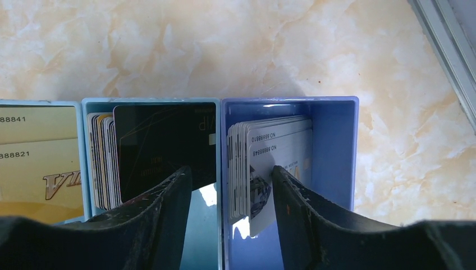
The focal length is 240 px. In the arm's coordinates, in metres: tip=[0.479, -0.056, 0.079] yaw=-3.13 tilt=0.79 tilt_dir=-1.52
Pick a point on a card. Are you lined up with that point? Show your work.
Card: at (39, 123)
Going straight down, the gripper lands at: (231, 170)
Gap right in the picture ≈ -0.119 m
Gap up in the picture ≈ 0.027 m
Picture right, in the arm's axes = (cos(yaw), sin(yaw)) = (cos(-3.13), sin(-3.13)) = (-1.000, -0.012)
Picture up, in the arm's axes = (-sin(yaw), cos(yaw)) = (0.012, -1.000)
Move = gap right × picture right + gap up × picture up = -0.119 × (-1.000, -0.012) + 0.027 × (0.012, -1.000) = (0.119, -0.026) m
Target = tip + move = (0.479, -0.056) + (0.119, -0.026) = (0.598, -0.082) m
Length of the move = √(0.119² + (-0.026)²) = 0.122 m
Lined up (within 0.02 m)? 0.122 ≥ 0.02, so no
